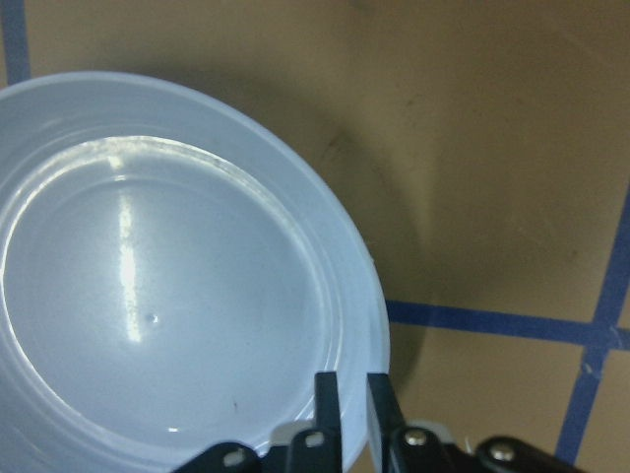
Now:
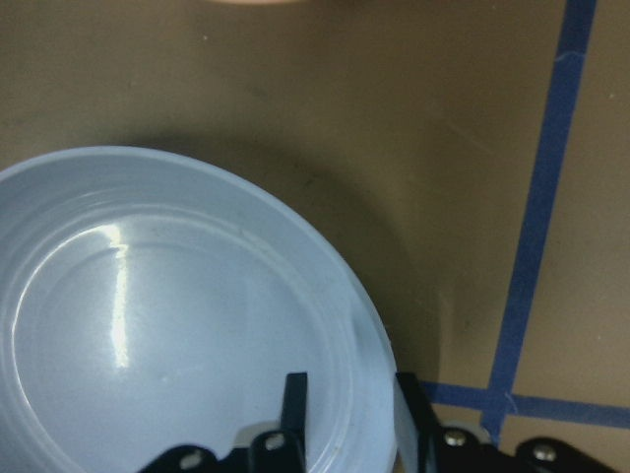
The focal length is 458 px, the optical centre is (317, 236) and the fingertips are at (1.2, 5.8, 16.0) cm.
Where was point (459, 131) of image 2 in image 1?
[580, 40]
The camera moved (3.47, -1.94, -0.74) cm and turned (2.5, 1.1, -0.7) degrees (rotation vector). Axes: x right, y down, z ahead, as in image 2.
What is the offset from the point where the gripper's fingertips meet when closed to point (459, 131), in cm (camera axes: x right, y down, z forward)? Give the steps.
Match in image 1: (580, 40)
Lens distortion: small
Without the rotation = (580, 40) rotated by (-2.5, -1.1, 0.7) degrees = (566, 68)
Disparity in x = 566 - 459 = 107 px
Pixels from centre = 566 - 317 = 249 px
Depth = (focal length * move right - pixels from centre * move ahead) / disparity = (458 * 3.47 - 249 * (-0.74)) / 107 = (1589.26 - (-184.26)) / 107 = 1773.52 / 107 = 16.6 cm
Right of the camera = (x - centre x) * depth / focal length = (459 - 317) * 16.6 / 458 = 5.1 cm
Down from the camera = (y - centre y) * depth / focal length = (131 - 236) * 16.6 / 458 = -3.8 cm
From the fingertips = (right, down, depth) - fingertips = (5.1, -3.8, 16.6) - (1.2, 5.8, 16.0) = (3.9, -9.6, 0.6) cm
Would closing now pinch that exact spot? no
